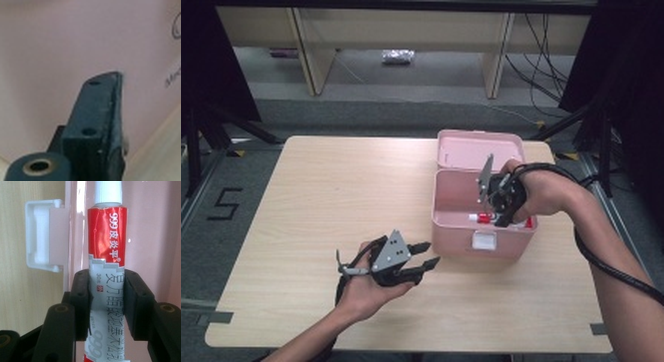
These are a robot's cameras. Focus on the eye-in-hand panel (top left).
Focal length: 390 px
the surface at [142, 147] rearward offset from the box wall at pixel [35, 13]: 104 mm
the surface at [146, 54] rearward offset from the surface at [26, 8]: 60 mm
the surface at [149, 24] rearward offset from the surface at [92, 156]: 102 mm
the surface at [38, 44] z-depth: 138 mm
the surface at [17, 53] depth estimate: 142 mm
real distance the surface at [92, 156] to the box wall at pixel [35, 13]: 68 mm
